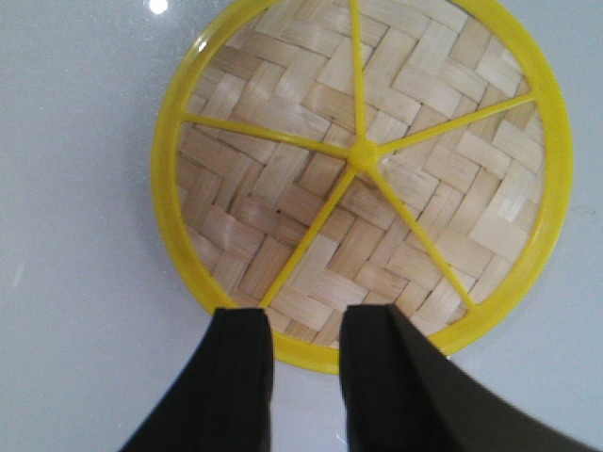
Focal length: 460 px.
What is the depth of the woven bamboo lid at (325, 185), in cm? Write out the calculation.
Real size ≈ 21.5 cm
Edges: (154, 185), (568, 185)
Apparent size = 568 - 154 = 414 px
Distance = focal length * real size / apparent size = 460 * 21.5 / 414 = 23.9 cm
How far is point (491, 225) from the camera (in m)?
0.233
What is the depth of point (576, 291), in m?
0.261
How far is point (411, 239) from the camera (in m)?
0.228
